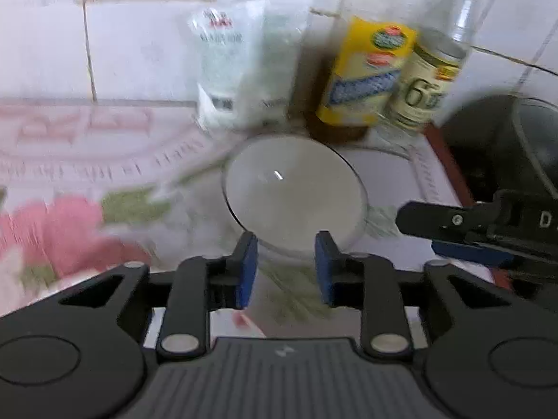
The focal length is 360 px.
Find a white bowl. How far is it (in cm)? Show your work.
Location: (287, 188)
Opposite edges: (240, 149), (352, 242)
Span in pixels = √((352 - 240)² + (242 - 149)²) = 146 px
Actual span ≈ 12.1 cm
Depth = focal length × actual span / span in pixels = 360 × 12.1 / 146 = 29.8 cm
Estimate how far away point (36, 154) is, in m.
0.314
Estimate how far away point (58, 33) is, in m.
0.309
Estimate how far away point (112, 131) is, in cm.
35.9
